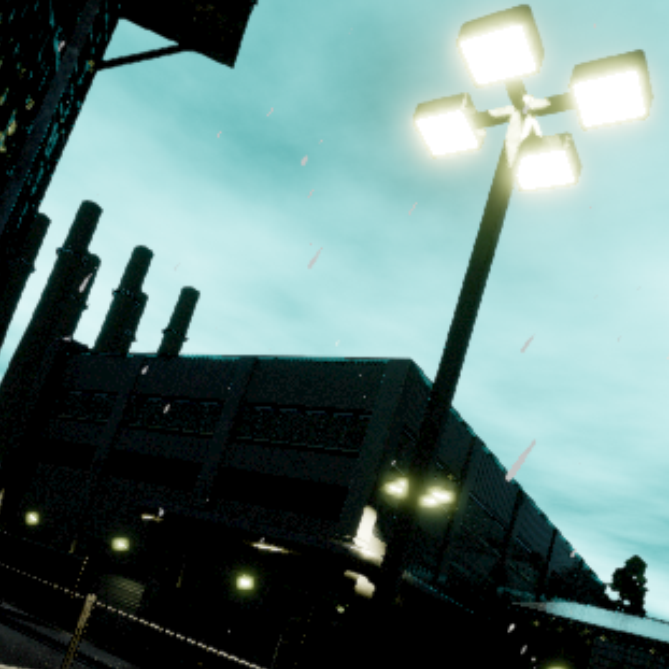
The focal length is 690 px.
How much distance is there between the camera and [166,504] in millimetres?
29461

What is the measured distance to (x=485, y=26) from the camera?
8039mm

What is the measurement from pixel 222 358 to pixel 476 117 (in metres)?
26.4

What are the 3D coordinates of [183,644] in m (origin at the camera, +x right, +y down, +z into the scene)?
(-3.50, 7.25, 14.74)

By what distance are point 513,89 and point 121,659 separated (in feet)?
84.4

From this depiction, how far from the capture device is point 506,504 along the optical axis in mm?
38787

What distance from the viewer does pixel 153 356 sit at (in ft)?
121

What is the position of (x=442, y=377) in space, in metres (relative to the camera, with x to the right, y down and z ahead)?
(1.07, 0.52, 7.46)

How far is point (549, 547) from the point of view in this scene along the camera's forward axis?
45578 mm

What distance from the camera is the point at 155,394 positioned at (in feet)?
116

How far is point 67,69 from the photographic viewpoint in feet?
26.7

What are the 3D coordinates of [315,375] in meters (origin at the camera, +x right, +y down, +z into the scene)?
(-1.00, 2.01, 30.81)

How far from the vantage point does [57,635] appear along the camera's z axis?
85.2ft

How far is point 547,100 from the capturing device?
8.73 metres
